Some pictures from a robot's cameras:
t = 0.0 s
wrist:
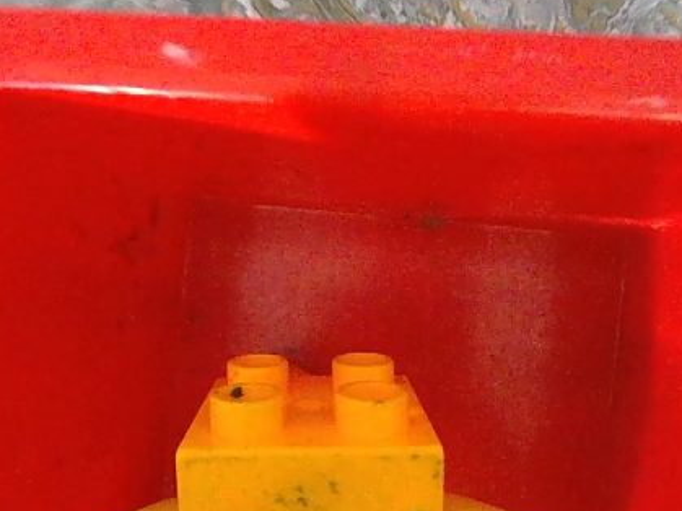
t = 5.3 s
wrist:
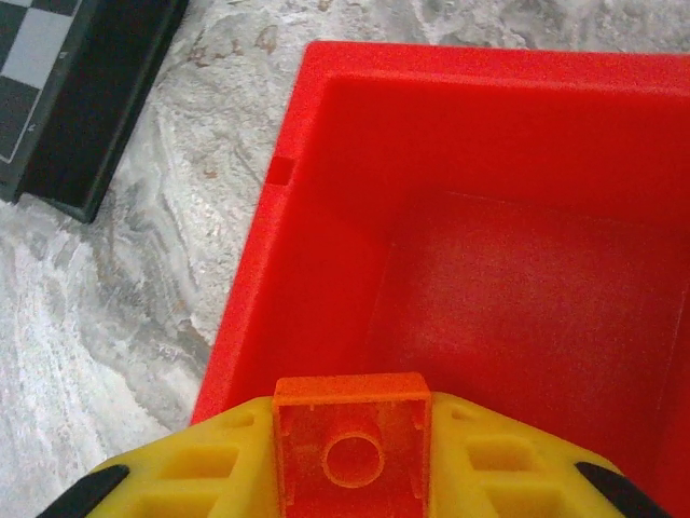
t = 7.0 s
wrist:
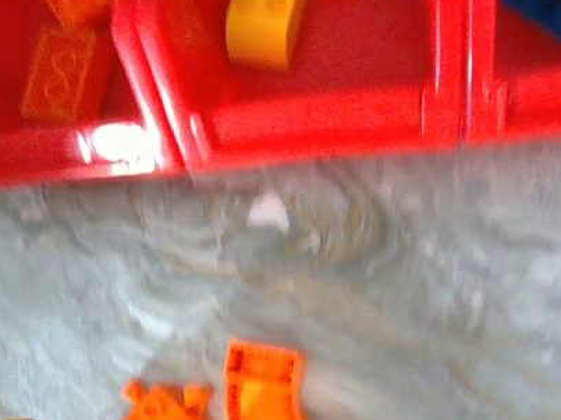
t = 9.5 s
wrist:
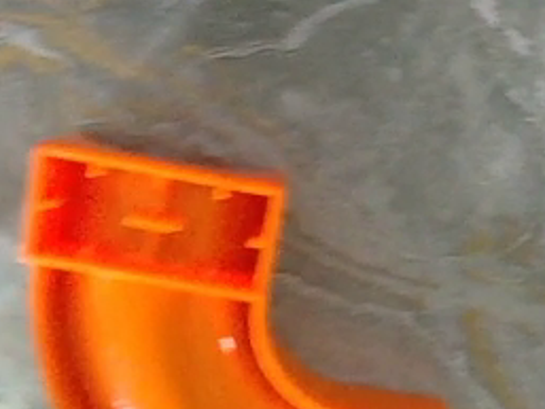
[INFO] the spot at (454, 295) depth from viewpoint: 5 inches
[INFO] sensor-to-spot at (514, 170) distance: 5 inches
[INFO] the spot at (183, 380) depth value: 5 inches
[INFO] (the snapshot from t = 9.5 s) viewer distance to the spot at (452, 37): 5 inches
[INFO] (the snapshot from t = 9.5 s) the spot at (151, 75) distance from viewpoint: 5 inches
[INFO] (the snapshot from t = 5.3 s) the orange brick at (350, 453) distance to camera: 3 inches
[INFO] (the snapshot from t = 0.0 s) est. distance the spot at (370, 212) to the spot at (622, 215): 2 inches
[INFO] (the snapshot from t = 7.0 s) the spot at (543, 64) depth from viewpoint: 10 inches
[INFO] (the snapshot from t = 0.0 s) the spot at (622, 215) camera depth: 5 inches
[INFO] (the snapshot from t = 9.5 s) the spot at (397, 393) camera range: 5 inches
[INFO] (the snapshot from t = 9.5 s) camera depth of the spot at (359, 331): 5 inches
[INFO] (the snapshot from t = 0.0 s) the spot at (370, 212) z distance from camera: 5 inches
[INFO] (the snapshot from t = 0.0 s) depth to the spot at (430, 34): 3 inches
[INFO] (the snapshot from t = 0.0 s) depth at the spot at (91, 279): 4 inches
